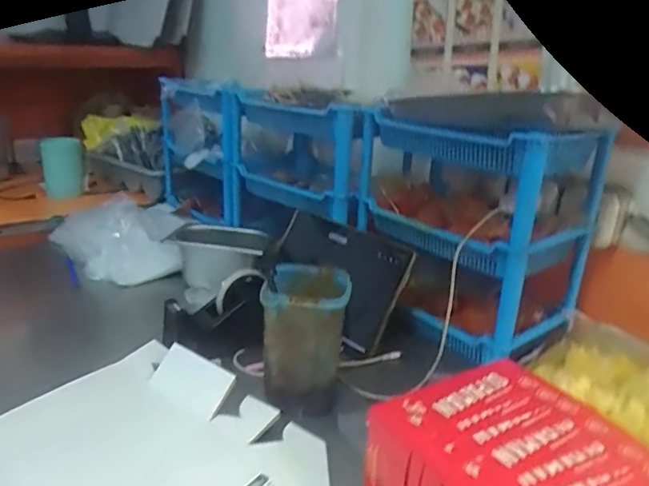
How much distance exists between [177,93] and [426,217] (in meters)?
0.638

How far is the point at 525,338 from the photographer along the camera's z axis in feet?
2.265

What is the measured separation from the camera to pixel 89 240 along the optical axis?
101.7cm

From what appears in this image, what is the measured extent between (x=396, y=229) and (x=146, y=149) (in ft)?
2.782

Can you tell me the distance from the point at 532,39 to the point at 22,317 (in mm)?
1075

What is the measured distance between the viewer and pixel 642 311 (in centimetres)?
74.5

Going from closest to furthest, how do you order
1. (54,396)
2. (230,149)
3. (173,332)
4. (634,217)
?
(54,396)
(173,332)
(634,217)
(230,149)

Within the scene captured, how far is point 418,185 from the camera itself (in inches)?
34.61

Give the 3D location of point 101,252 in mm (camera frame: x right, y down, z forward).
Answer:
(-418, 17, 985)

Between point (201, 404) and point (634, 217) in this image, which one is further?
point (634, 217)

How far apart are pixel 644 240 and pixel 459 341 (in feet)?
0.985

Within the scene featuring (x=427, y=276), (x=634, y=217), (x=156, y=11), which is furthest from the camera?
(x=156, y=11)

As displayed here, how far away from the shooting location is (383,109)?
74.8 centimetres

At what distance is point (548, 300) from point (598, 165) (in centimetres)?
23.7

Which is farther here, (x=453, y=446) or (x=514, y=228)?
(x=514, y=228)

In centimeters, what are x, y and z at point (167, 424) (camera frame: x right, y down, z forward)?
(-17.2, 19.9, 57.8)

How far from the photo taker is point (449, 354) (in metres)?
0.695

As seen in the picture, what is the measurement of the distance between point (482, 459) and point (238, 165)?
73.5 cm

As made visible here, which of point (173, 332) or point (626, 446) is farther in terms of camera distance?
point (173, 332)

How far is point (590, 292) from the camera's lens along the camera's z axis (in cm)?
78.0

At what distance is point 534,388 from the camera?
19.11 inches

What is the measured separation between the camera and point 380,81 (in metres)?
1.023

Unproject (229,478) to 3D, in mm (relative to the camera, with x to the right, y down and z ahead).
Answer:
(-92, 229, 511)
